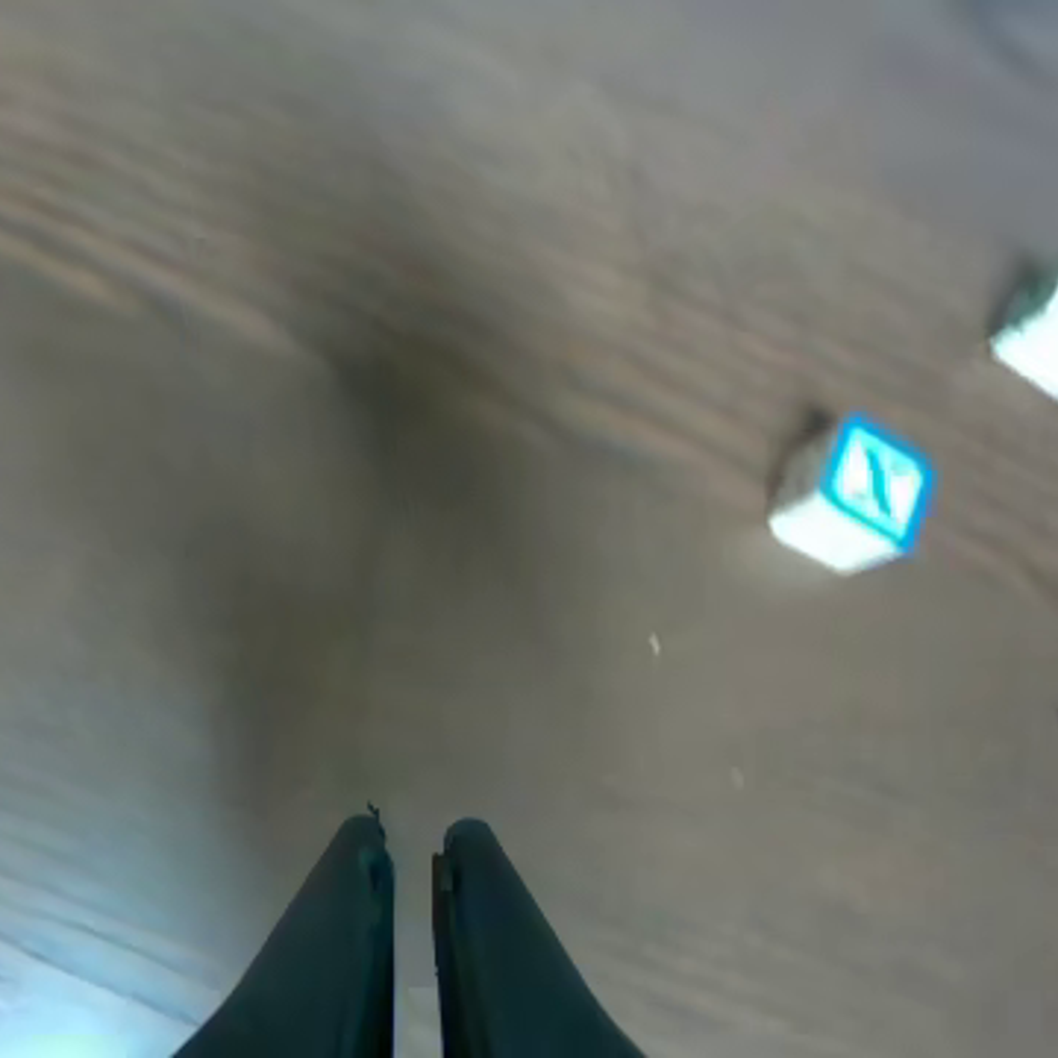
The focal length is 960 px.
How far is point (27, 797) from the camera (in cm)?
24.2
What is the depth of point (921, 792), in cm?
28.8
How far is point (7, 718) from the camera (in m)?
0.25
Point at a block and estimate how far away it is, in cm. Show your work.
Pixel: (856, 483)
Endpoints: (789, 461), (919, 531)
Apparent size = sqrt((919 - 789)**2 + (531 - 461)**2) = 148 px
True size ~ 4.3 cm
Depth = focal length * true size / apparent size = 960 * 4.3 / 148 = 27.9 cm
